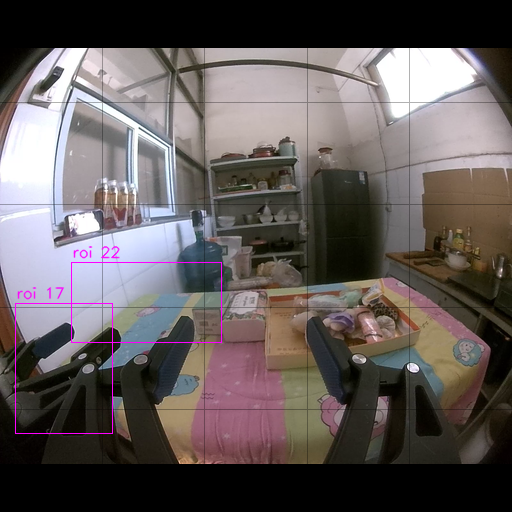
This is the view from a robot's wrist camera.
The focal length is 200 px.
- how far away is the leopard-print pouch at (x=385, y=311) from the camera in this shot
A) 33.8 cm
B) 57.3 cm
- A
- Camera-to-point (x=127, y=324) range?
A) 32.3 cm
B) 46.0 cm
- B
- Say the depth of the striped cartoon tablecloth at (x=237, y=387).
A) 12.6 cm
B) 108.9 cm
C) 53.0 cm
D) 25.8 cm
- D
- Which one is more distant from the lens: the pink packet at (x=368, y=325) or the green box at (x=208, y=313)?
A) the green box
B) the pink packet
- A
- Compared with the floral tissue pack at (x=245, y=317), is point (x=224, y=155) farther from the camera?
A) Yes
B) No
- A
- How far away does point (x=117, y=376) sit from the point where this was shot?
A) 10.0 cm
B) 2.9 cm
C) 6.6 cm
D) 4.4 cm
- C
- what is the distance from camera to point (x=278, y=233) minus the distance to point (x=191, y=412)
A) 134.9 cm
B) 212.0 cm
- B
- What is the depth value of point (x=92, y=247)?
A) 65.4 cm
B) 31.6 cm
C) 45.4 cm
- C
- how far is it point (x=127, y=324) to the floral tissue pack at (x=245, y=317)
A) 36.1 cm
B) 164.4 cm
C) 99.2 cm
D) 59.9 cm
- A
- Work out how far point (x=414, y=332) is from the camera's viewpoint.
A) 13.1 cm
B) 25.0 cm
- B
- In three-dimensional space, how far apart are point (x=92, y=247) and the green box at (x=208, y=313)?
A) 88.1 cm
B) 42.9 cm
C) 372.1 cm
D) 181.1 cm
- B
